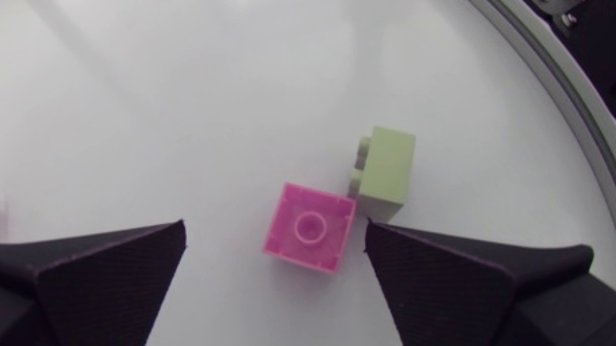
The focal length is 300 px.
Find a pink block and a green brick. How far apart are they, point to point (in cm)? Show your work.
Pink block: at (312, 219), depth ≈ 12.1 cm
Green brick: at (384, 158), depth ≈ 11.7 cm
Gap in the image plane ≈ 3.8 cm
Depth gap = 12.1 - 11.7 = 0.4 cm
Distance = √(gap in the image plane² + depth gap²) = √(3.8² + 0.4²) = 3.8 cm
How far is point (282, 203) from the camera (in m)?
0.122
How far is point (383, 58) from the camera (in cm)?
17.5
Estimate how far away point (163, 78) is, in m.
0.196
